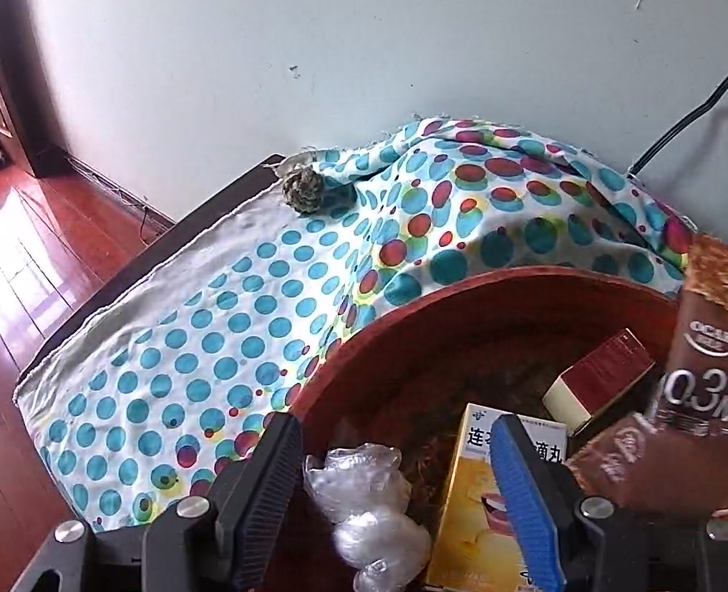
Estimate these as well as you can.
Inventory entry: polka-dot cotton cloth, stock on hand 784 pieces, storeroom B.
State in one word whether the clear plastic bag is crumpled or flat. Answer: Crumpled
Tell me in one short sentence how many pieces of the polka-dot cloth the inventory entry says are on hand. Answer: The entry says 784 pieces are on hand.
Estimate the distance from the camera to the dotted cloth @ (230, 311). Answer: 44.6 centimeters
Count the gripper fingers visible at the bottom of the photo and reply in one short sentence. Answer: There are two gripper fingers.
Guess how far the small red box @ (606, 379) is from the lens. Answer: 20.1 centimeters
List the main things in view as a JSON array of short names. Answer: ["polka-dot cloth", "round reddish-brown basin", "yellow and white box", "small dark red box", "crumpled clear plastic", "brown wrappers", "black cable", "white wall", "reddish wooden floor", "gripper fingers"]
